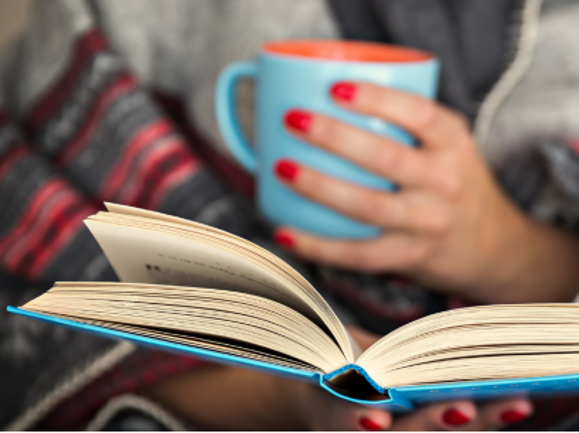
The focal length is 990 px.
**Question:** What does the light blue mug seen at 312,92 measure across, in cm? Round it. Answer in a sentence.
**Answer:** The light blue mug seen at 312,92 is approximately 10 centimeters in width.

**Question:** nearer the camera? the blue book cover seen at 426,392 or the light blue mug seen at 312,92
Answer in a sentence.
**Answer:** Comparing the blue book cover seen at 426,392 and the light blue mug seen at 312,92, the smaller distance from the camera belongs to the blue book cover.

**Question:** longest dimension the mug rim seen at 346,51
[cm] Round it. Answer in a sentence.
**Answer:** Tip to tip, the mug rim seen at 346,51 measures about 10 centimeters.

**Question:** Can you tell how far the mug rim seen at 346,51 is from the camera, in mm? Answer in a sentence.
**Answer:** In camera coordinates, the mug rim seen at 346,51 has a depth of 575 millimeters.

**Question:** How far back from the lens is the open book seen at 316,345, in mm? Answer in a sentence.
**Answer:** Looking through the camera, the open book seen at 316,345 is about 356 millimeters away.

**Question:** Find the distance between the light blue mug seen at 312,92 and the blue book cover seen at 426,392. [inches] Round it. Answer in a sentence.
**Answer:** The light blue mug seen at 312,92 and the blue book cover seen at 426,392 sit about 7 inches from each other.

